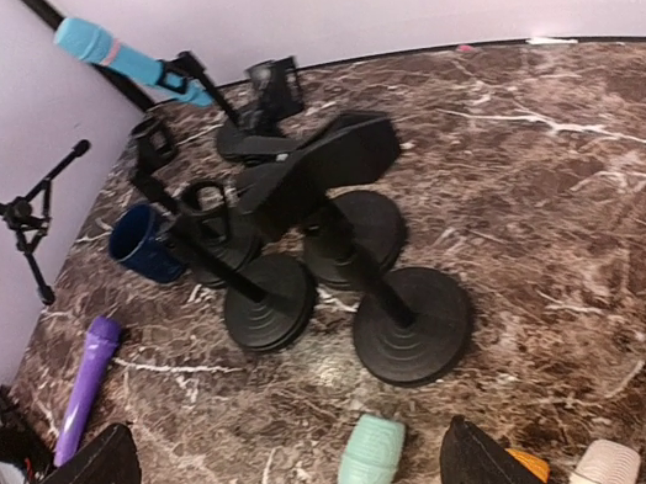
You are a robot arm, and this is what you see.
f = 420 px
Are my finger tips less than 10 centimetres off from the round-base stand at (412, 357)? no
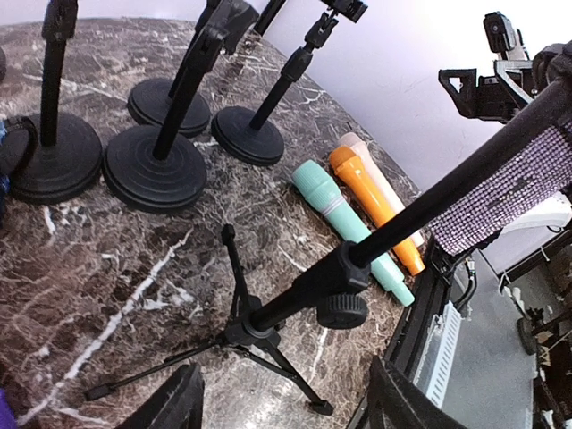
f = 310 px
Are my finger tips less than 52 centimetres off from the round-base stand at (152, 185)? yes
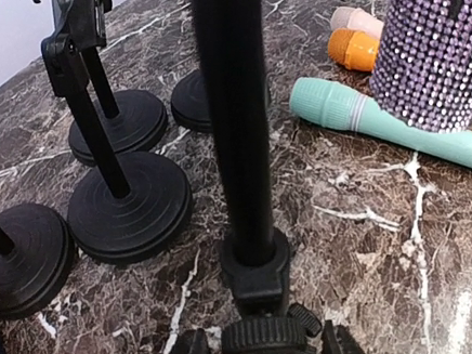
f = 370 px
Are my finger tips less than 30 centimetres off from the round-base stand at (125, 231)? yes
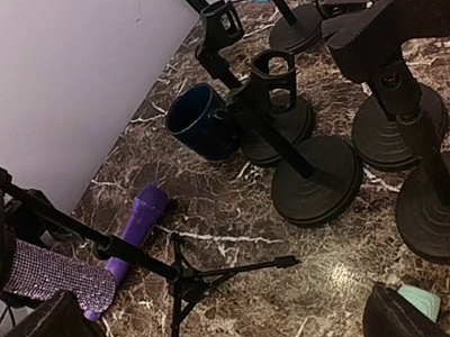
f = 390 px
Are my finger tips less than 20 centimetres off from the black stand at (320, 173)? no
